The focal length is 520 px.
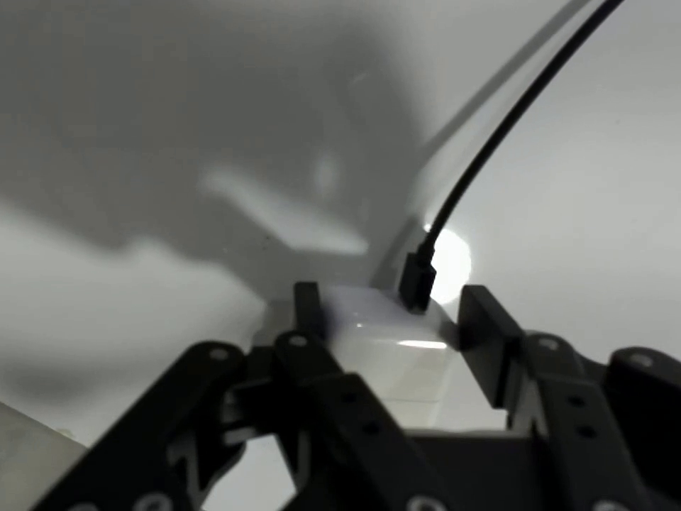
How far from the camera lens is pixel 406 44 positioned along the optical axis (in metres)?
0.155

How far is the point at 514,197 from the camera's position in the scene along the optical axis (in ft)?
0.598

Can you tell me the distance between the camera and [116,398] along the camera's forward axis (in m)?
0.186

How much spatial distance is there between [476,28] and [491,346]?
9.3 centimetres

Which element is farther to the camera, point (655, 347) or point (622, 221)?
point (655, 347)

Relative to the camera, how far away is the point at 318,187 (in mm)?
167

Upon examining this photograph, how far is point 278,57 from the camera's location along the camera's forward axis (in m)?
0.149

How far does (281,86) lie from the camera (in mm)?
152

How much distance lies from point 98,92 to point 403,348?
0.118 m

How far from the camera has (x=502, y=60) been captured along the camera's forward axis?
0.163 metres

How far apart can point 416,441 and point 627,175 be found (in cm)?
14.1

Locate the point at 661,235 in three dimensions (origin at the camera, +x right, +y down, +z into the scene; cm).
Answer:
(11.8, -0.7, 20.2)

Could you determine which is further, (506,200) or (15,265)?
(506,200)

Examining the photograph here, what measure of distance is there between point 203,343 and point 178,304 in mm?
63

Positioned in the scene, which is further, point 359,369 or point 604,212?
point 604,212

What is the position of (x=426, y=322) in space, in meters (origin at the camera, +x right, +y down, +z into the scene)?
(0.028, 0.022, 0.170)

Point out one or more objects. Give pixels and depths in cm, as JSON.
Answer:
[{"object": "white adapter", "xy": [390, 358], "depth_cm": 16.6}, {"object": "plug", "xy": [416, 280], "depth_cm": 17.6}]

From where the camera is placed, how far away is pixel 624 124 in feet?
0.590
